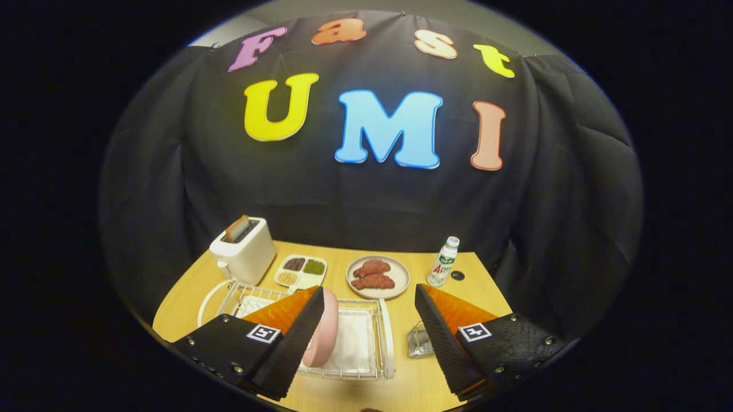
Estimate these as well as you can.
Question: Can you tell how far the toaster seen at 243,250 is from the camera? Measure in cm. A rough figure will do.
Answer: Approximately 41 centimetres.

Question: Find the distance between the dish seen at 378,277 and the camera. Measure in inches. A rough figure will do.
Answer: Depth: 21 inches.

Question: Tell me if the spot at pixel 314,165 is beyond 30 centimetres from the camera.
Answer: yes

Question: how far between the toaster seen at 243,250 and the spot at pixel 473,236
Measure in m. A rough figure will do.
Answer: They're about 0.83 metres apart.

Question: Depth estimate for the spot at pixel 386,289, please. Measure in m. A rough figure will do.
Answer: It's about 0.51 metres away.

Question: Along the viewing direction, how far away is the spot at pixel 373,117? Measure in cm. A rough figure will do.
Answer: I'd estimate 52 centimetres.

